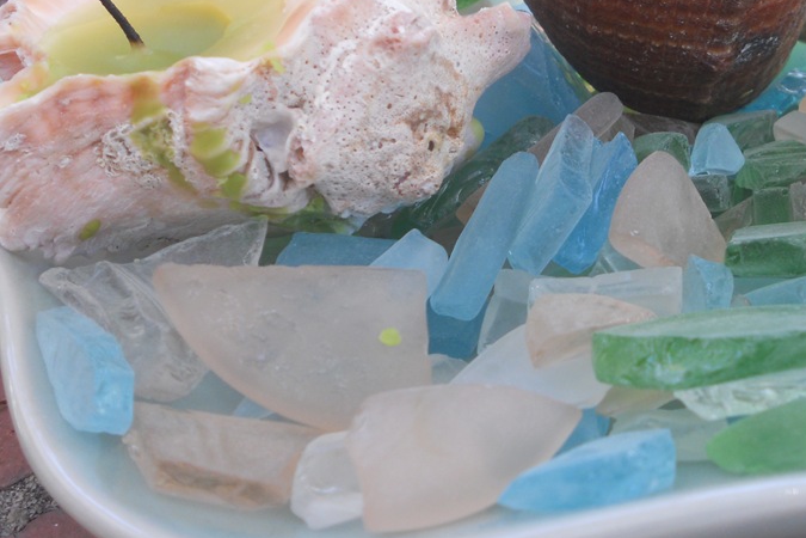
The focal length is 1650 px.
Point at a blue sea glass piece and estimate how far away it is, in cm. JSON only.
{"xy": [598, 474], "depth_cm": 24.8}
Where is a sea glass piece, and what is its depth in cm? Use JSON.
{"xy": [733, 343], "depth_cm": 25.8}
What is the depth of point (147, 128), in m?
0.277
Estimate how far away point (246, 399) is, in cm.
27.5
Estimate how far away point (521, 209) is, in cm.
30.0
